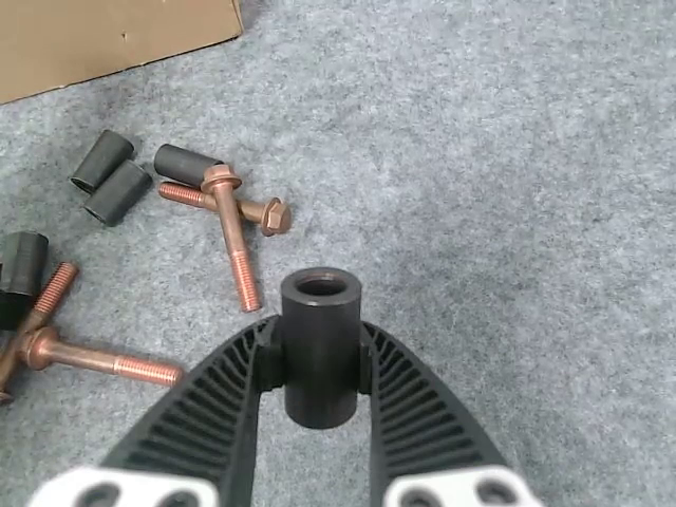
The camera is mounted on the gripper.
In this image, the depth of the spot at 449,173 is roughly 0.262 metres.
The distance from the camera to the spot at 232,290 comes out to 0.242 metres.
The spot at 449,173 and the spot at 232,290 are 0.132 metres apart.
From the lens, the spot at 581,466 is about 0.202 metres away.
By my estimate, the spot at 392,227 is 0.251 metres from the camera.
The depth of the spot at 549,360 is 0.220 metres.
